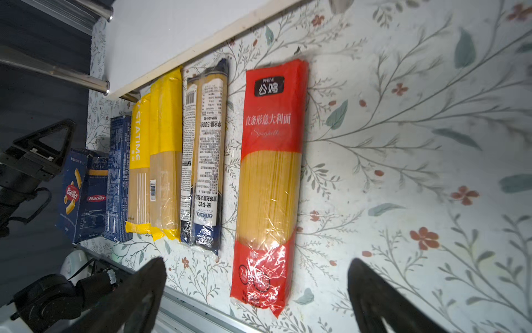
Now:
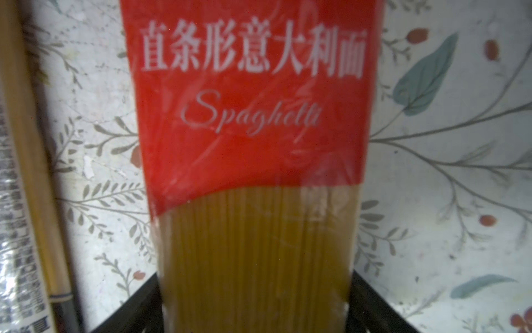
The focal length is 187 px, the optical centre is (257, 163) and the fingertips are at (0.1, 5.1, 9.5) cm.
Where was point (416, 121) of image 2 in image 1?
[336, 131]
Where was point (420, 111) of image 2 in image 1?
[337, 127]
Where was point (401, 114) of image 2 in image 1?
[330, 129]
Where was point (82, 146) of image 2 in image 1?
[232, 147]
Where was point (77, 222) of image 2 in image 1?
[227, 171]
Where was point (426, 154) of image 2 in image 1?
[342, 143]
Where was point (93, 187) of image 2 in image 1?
[233, 160]
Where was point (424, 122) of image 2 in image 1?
[339, 131]
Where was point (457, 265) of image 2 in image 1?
[368, 196]
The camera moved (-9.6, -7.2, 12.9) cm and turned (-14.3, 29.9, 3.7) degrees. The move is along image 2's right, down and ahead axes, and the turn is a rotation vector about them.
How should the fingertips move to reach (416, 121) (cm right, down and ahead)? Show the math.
Match in image 1: (336, 131)
Lens distortion: small
With the camera's turn undone = (336, 131) rotated by (14.3, -29.9, -3.7) degrees = (232, 81)
Parallax in x = 232 - 416 = -184 px
Pixels from centre = 232 - 257 = -25 px
Depth = (focal length · move right - pixels from centre · move ahead) / parallax = (187 · (-9.6) - (-25) · 12.9) / (-184) = (-1795.2 - (-322.5)) / (-184) = -1472.7 / (-184) = 8.0 cm
Right of the camera = (x - centre x) · depth / focal length = (416 - 257) · 8.0 / 187 = 6.8 cm
Down from the camera = (y - centre y) · depth / focal length = (121 - 163) · 8.0 / 187 = -1.8 cm
Offset = (right, down, depth) - fingertips = (6.8, -1.8, 8.0) - (0.1, 5.1, 9.5) = (6.7, -6.9, -1.5) cm
Between the fingers? no
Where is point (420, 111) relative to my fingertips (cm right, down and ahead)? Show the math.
Match in image 1: (337, 127)
Lens distortion: small
With the camera's turn undone = (337, 127) rotated by (14.3, -29.9, -3.7) degrees = (233, 77)
Parallax in x = 233 - 420 = -187 px
Pixels from centre = 233 - 257 = -24 px
Depth = (focal length · move right - pixels from centre · move ahead) / parallax = (187 · (-9.6) - (-24) · 12.9) / (-187) = (-1795.2 - (-309.6)) / (-187) = -1485.6 / (-187) = 7.9 cm
Right of the camera = (x - centre x) · depth / focal length = (420 - 257) · 7.9 / 187 = 6.9 cm
Down from the camera = (y - centre y) · depth / focal length = (111 - 163) · 7.9 / 187 = -2.2 cm
Offset = (right, down, depth) - fingertips = (6.9, -2.2, 7.9) - (0.1, 5.1, 9.5) = (6.8, -7.3, -1.6) cm
Between the fingers? no
